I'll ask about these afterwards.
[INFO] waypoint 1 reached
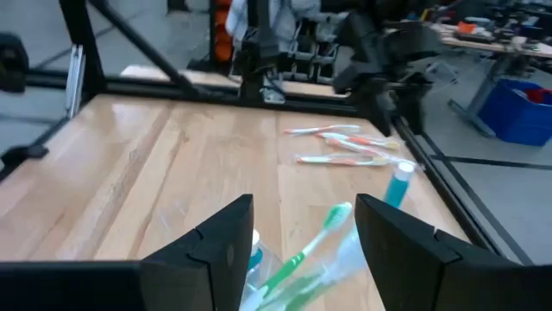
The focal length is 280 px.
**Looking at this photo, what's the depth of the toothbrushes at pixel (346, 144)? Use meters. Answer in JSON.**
{"result_m": 0.583}

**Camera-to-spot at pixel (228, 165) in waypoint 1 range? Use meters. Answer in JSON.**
{"result_m": 0.498}

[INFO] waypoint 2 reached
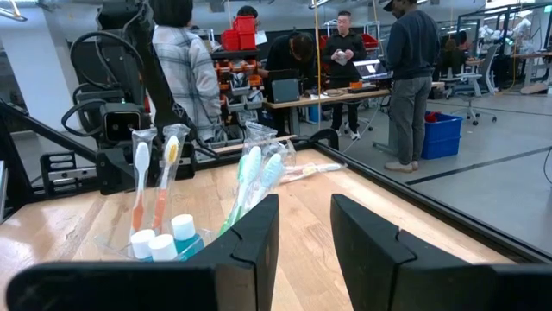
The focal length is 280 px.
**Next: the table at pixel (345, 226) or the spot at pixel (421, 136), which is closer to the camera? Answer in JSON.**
{"result": "table at pixel (345, 226)"}

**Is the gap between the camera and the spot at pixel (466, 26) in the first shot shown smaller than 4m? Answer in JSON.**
{"result": true}

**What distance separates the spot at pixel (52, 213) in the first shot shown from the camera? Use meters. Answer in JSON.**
{"result_m": 0.373}

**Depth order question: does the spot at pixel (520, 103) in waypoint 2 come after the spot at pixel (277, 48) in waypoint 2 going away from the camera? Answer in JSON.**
{"result": true}

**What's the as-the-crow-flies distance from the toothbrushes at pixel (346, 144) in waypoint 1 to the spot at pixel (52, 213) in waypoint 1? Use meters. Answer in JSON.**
{"result_m": 0.505}

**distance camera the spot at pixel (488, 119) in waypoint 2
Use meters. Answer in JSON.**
{"result_m": 3.855}

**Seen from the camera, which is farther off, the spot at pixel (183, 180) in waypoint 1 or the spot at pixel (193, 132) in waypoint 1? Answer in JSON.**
{"result": "spot at pixel (193, 132) in waypoint 1"}

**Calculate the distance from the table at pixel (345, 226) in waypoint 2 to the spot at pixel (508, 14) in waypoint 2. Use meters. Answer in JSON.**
{"result_m": 5.843}

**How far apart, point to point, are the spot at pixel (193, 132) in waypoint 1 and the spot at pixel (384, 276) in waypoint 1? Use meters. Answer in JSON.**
{"result_m": 0.526}

